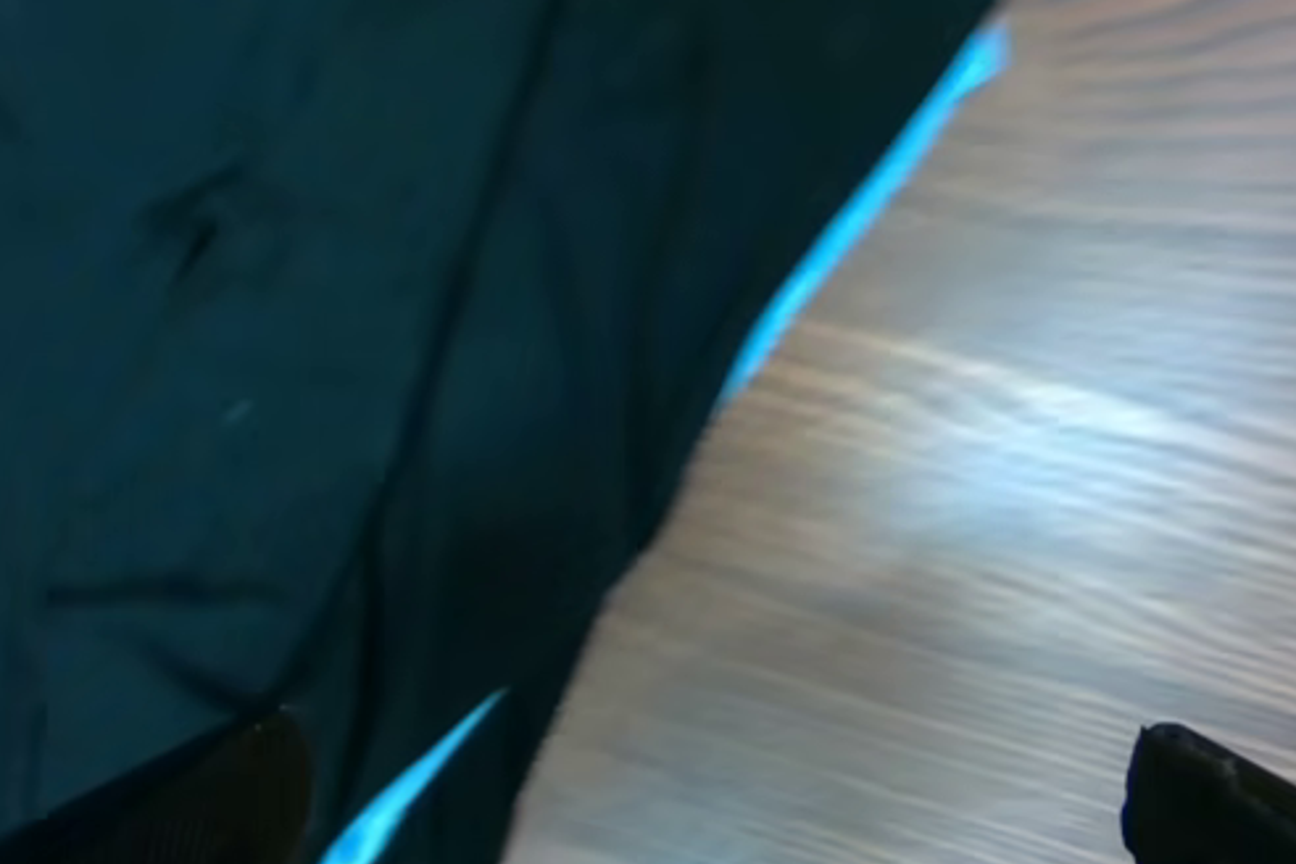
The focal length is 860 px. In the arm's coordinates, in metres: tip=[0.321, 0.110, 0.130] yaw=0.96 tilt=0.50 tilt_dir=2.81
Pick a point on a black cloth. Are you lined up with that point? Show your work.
Black cloth: at (343, 238)
Where the gripper would land: (794, 587)
Error right in the picture ≈ -0.119 m
Error up in the picture ≈ 0.091 m
Picture right, in the arm's axes = (cos(yaw), sin(yaw)) = (cos(0.96), sin(0.96)) = (0.574, 0.819)
Picture up, in the arm's axes = (-sin(yaw), cos(yaw)) = (-0.819, 0.574)
Move = error right × picture right + error up × picture up = -0.119 × (0.574, 0.819) + 0.091 × (-0.819, 0.574) = (-0.143, -0.045) m
New position = tip + move = (0.321, 0.110) + (-0.143, -0.045) = (0.178, 0.065) m
Length of the move = √((-0.143)² + (-0.045)²) = 0.150 m
Lined up (within 0.02 m)? 0.150 ≥ 0.02, so no
